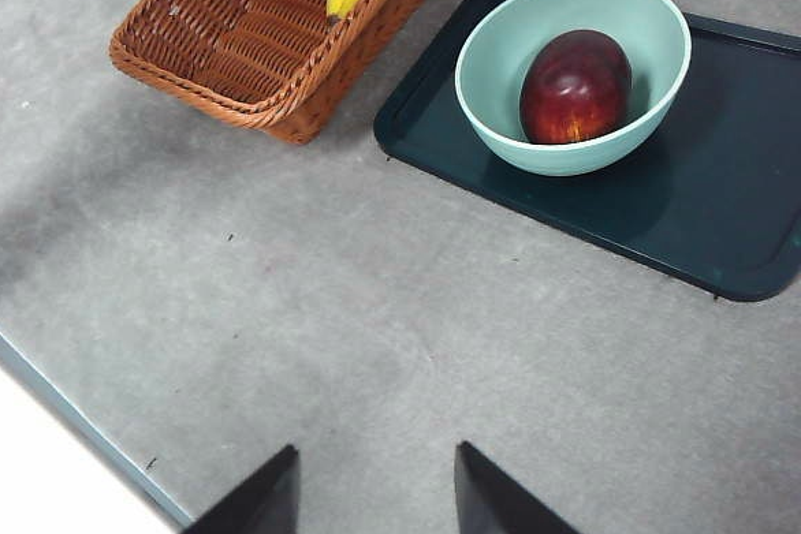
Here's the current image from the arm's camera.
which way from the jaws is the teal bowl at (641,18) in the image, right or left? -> right
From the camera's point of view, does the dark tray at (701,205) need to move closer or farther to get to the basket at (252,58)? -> farther
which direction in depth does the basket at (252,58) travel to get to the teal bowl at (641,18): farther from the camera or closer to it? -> closer
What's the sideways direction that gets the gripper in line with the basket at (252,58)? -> left
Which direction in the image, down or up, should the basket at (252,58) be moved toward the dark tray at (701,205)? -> down
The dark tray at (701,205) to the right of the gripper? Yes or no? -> Yes.
